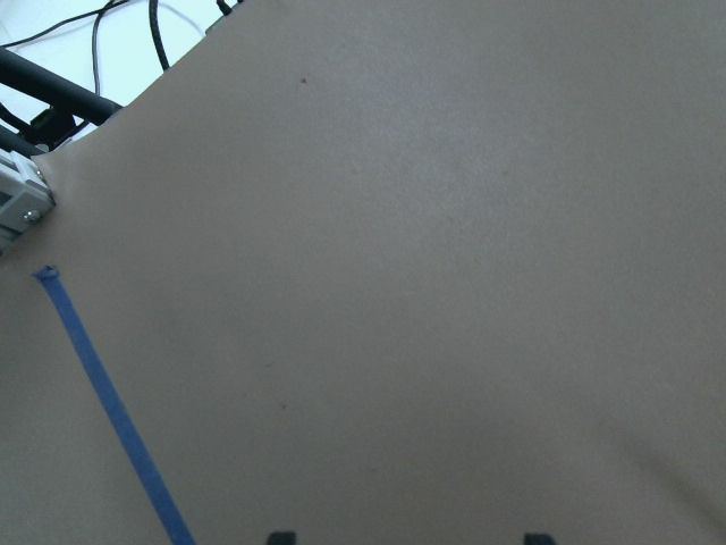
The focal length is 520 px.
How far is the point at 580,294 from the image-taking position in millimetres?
227

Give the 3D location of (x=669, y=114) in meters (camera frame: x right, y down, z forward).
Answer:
(0.141, -0.072, 0.241)

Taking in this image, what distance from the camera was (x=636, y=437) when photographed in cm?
20.4

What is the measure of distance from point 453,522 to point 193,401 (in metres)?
0.135

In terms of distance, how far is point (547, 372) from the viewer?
8.68 inches

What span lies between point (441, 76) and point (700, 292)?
161mm

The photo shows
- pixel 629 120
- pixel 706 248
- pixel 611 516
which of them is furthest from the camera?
pixel 629 120

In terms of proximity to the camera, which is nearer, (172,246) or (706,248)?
(706,248)

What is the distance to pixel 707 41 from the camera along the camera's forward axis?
24.6 cm

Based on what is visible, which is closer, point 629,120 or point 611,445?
point 611,445

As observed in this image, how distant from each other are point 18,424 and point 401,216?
0.764ft

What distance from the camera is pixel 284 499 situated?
0.234 m

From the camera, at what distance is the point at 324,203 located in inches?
10.77

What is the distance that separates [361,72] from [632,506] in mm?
244

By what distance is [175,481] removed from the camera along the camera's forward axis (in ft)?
0.818

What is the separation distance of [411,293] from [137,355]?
14.7cm

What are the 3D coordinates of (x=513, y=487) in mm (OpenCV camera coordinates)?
(59, 87, 209)

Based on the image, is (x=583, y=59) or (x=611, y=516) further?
(x=583, y=59)

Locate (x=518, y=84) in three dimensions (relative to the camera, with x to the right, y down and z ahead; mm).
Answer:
(78, -94, 265)

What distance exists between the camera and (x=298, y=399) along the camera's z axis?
0.246 meters

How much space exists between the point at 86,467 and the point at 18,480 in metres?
0.042

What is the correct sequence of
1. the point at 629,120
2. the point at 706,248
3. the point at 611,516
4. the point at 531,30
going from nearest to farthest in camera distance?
1. the point at 611,516
2. the point at 706,248
3. the point at 629,120
4. the point at 531,30

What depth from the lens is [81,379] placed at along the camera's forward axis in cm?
27.9
